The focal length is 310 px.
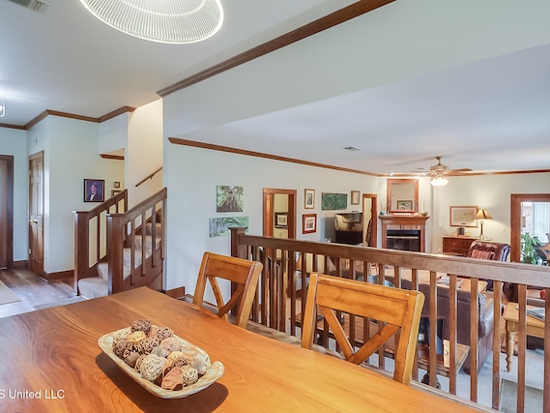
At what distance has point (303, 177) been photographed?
5879mm

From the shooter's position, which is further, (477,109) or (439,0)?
(477,109)

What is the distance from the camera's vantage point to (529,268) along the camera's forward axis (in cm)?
151

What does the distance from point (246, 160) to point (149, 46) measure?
226 centimetres

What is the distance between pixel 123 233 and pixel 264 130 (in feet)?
6.30

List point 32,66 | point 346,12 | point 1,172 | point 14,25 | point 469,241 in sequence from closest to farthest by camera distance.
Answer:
point 346,12 < point 14,25 < point 32,66 < point 1,172 < point 469,241

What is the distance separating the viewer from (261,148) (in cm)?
450

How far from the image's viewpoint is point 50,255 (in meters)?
4.96

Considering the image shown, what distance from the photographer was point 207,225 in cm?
435

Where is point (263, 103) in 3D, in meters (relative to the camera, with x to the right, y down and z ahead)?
(-0.10, -0.90, 2.73)

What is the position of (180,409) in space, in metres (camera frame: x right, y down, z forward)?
(-0.24, 0.52, 0.80)

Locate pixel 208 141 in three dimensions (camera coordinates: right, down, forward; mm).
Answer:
(-867, -848, 4088)

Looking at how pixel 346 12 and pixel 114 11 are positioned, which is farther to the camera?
pixel 346 12

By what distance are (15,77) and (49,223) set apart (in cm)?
223

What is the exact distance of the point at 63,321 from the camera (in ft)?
4.52

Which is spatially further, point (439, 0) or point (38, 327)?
point (439, 0)

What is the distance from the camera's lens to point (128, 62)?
3121mm

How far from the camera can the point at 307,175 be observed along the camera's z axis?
595 centimetres

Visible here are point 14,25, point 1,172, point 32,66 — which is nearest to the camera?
point 14,25

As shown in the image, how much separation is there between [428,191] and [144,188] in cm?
700

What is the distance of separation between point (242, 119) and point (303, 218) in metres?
3.24

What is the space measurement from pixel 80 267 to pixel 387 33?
447 centimetres

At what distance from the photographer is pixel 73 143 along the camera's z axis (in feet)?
16.9
